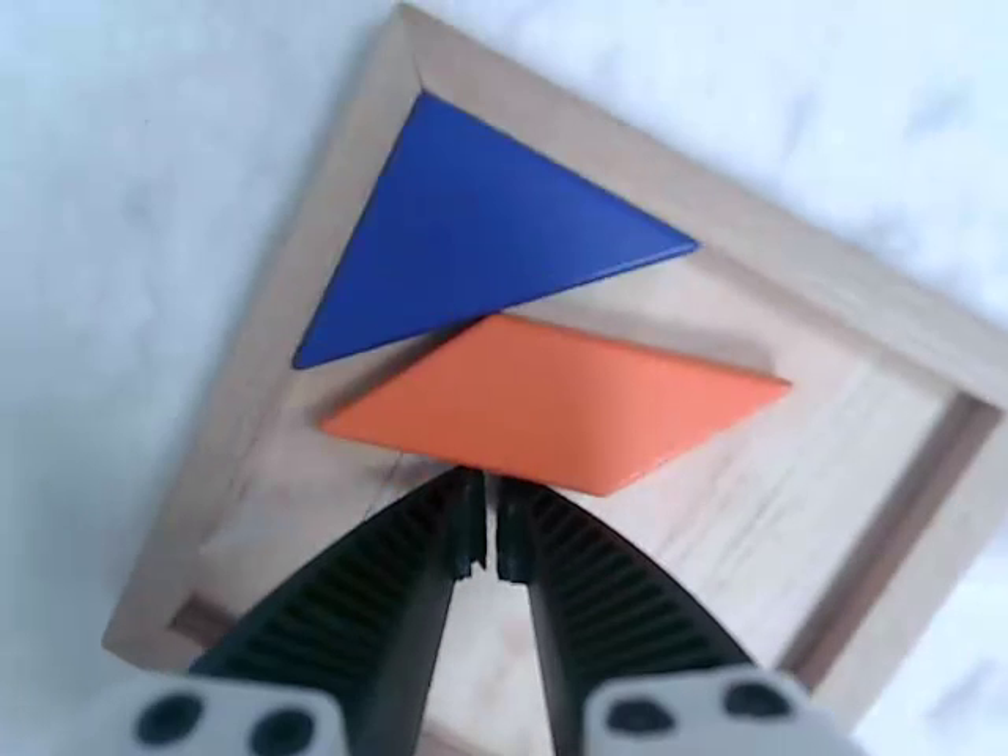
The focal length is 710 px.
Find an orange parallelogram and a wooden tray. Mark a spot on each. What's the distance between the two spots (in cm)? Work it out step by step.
Orange parallelogram: at (559, 402), depth ≈ 12.7 cm
Wooden tray: at (254, 380), depth ≈ 13.3 cm
Gap in the image plane ≈ 5.6 cm
Depth gap = 13.3 − 12.7 = 0.6 cm
Straight-line distance = √(gap in the image plane² + depth gap²) = √(5.6² + 0.6²) = 5.6 cm
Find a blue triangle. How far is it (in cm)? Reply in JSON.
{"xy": [474, 237], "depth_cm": 12.4}
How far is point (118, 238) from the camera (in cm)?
13.1
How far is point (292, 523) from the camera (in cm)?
14.0
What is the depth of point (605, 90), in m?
0.122
